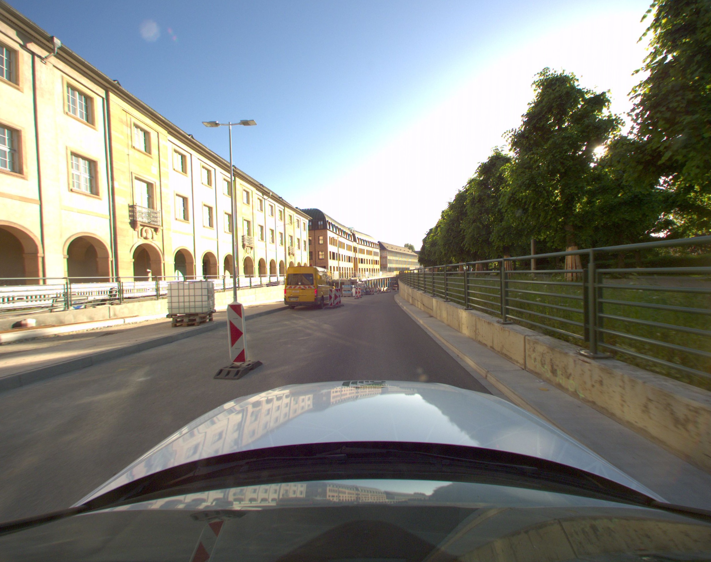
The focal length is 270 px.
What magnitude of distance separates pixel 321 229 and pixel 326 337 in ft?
202

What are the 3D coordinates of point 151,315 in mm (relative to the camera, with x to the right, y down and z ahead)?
(-9869, 1669, 12544)

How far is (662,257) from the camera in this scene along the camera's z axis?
2704 centimetres

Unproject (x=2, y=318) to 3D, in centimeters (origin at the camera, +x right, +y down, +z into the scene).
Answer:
(-1312, 140, 974)

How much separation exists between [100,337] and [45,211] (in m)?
10.7

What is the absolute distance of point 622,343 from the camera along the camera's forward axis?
317 centimetres

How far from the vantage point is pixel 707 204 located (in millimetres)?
13231

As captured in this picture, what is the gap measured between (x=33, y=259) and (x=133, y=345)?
12944 mm

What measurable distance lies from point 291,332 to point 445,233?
22.5 m

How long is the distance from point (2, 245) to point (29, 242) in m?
2.54

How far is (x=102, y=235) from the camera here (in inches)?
624

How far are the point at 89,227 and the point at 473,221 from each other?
24.4 meters

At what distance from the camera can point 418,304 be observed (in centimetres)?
1425

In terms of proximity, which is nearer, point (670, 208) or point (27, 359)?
point (27, 359)

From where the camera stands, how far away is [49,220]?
1322 cm

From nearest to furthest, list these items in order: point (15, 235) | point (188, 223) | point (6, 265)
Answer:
point (15, 235)
point (6, 265)
point (188, 223)

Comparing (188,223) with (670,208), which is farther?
(188,223)

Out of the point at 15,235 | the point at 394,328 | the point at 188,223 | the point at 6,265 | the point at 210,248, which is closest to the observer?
the point at 394,328

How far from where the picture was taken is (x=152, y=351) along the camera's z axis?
5.98 metres

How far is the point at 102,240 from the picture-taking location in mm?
15836

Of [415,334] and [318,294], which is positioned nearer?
[415,334]

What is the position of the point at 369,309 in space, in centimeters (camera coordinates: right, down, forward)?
(52, 168, 1527)

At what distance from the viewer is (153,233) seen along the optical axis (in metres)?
19.3
